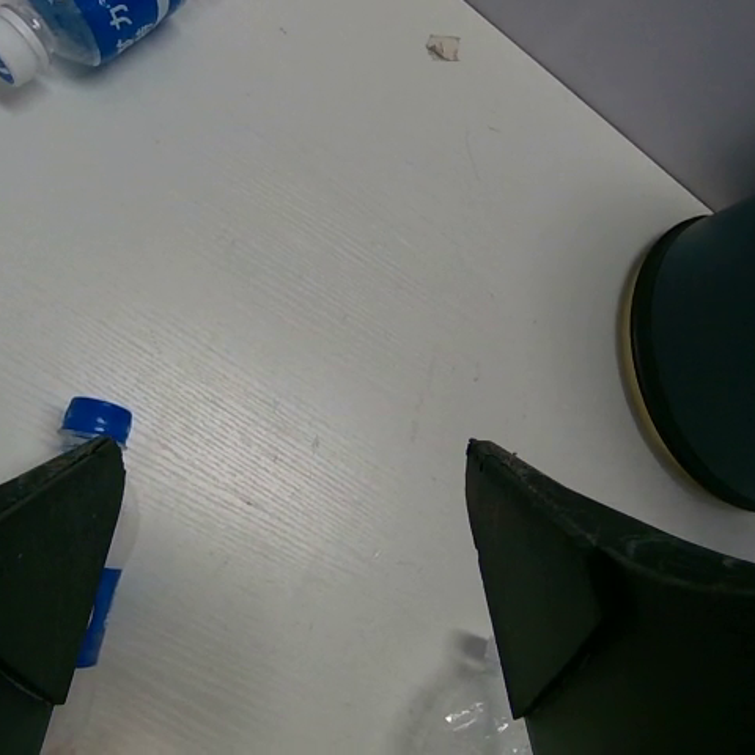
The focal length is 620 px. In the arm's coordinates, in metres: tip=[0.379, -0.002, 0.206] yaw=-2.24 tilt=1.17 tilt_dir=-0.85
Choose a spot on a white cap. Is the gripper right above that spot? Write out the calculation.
White cap: at (8, 46)
Spot straight below the gripper: (165, 498)
Gap right in the picture ≈ -0.097 m
Gap up in the picture ≈ 0.214 m
Picture right, in the arm's axes = (cos(yaw), sin(yaw)) = (cos(-2.24), sin(-2.24)) = (-0.620, -0.784)
Picture up, in the arm's axes = (-sin(yaw), cos(yaw)) = (0.784, -0.620)
Move = gap right × picture right + gap up × picture up = -0.097 × (-0.620, -0.784) + 0.214 × (0.784, -0.620) = (0.228, -0.057) m
Goal = tip + move = (0.379, -0.002) + (0.228, -0.057) = (0.607, -0.059) m
Length of the move = √(0.228² + (-0.057)²) = 0.235 m
Lined up (within 0.02 m)? 0.235 ≥ 0.02, so no
